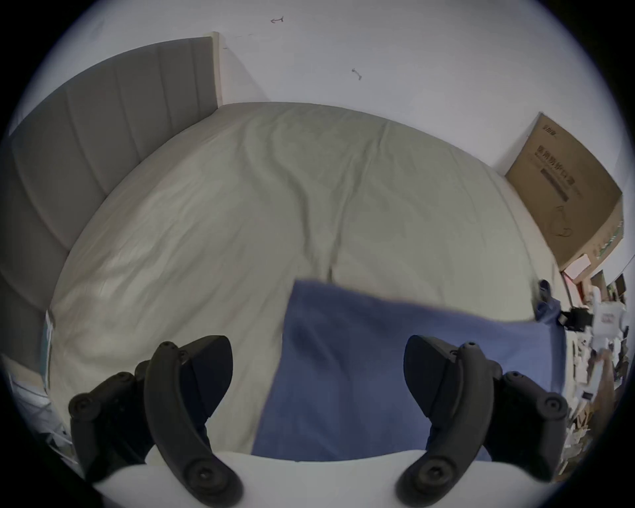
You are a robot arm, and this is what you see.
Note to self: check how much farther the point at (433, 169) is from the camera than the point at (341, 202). About 0.130 meters
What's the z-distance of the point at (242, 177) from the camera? About 0.281 meters
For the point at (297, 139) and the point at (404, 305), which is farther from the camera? The point at (297, 139)
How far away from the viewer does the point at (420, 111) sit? About 0.559 meters
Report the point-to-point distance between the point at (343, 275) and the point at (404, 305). About 0.077 meters
